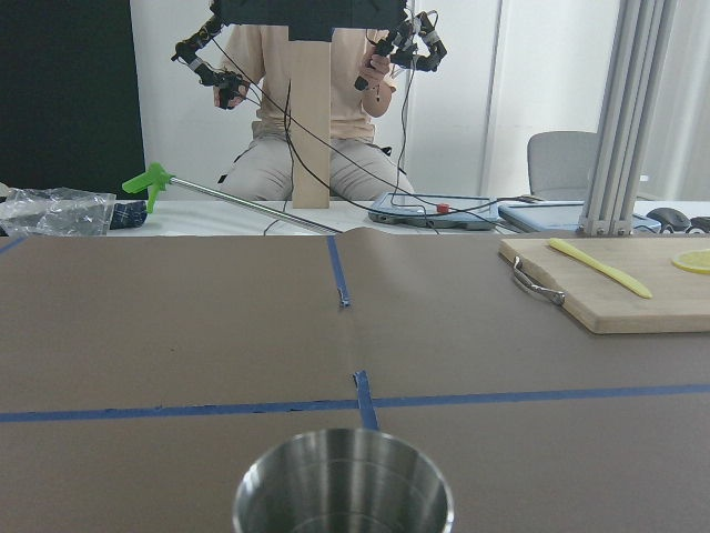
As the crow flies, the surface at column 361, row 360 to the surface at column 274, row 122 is 4.9 feet.
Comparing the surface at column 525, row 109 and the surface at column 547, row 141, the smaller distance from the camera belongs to the surface at column 547, row 141.
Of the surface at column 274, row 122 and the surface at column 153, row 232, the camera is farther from the surface at column 274, row 122.
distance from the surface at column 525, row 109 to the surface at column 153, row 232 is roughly 7.1 feet
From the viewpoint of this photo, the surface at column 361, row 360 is 1.3 feet away.
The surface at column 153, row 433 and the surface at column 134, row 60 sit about 7.7 feet from each other.
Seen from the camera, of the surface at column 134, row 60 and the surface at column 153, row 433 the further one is the surface at column 134, row 60.
